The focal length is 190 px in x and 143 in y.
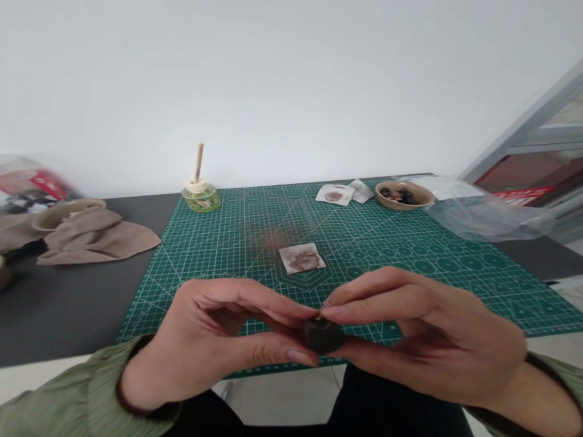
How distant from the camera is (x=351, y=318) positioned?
10.3 centimetres

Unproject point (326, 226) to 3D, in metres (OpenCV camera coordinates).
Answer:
(0.068, 0.021, 0.385)

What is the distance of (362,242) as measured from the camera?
354mm

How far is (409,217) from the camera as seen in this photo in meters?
0.42

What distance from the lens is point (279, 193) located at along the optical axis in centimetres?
46.9

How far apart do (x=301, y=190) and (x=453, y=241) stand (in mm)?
327

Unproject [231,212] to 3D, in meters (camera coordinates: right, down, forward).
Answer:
(-0.132, -0.018, 0.404)

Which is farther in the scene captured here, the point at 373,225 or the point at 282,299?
the point at 373,225

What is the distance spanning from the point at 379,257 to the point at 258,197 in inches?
11.79

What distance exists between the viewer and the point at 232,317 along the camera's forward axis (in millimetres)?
157

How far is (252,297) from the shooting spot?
4.75 inches

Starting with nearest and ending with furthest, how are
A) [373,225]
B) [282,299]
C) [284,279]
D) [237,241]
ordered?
[282,299] < [284,279] < [237,241] < [373,225]

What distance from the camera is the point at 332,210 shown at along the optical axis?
0.43 meters

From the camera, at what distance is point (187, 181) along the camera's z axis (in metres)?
0.36

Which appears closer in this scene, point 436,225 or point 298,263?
point 298,263

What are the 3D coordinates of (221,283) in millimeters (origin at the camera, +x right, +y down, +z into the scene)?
(-50, 61, 129)

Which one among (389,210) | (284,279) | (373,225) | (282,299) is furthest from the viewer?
(389,210)

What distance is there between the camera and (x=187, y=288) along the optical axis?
13.3cm

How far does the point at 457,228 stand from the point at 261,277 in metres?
0.37

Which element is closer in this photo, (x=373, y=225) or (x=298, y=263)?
(x=298, y=263)

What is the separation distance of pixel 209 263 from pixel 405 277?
0.28 meters

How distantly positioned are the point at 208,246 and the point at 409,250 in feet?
1.16
